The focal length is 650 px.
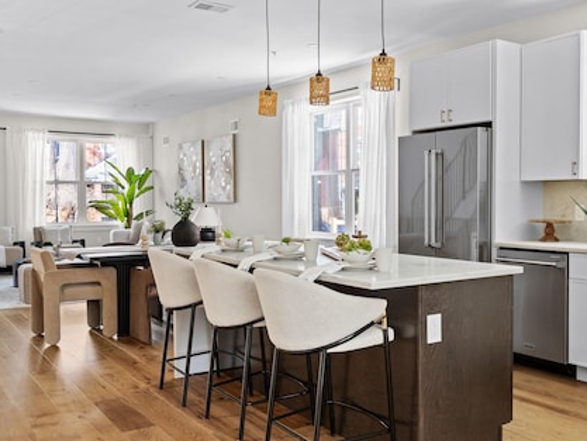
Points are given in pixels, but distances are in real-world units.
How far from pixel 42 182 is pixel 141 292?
20.6ft

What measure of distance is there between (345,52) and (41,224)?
687 cm

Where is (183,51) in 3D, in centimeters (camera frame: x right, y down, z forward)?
(-105, -163, 629)

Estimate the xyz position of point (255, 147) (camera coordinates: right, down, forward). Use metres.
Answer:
(-0.50, -0.97, 8.61)

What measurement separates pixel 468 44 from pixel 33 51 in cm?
413

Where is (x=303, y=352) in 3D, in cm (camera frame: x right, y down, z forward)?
(4, 53, 263)

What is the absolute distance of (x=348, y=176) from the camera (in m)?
6.97

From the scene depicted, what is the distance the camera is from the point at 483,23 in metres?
5.08

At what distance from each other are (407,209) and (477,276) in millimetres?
2315

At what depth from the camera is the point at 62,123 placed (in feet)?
37.3

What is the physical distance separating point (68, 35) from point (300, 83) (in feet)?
9.08

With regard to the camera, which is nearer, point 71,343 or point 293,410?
point 293,410

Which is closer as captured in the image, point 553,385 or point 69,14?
point 553,385

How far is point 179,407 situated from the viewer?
3709 mm

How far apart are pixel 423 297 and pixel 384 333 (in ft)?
0.71

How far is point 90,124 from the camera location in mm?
11651

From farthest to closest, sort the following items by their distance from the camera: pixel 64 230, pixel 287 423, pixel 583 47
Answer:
pixel 64 230 → pixel 583 47 → pixel 287 423

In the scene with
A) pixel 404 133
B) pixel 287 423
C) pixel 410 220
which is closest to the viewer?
pixel 287 423

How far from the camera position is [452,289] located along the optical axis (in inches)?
110

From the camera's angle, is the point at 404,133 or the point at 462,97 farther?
the point at 404,133

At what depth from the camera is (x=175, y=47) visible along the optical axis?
613 centimetres

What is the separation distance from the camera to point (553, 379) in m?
4.10

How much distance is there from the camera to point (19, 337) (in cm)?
569
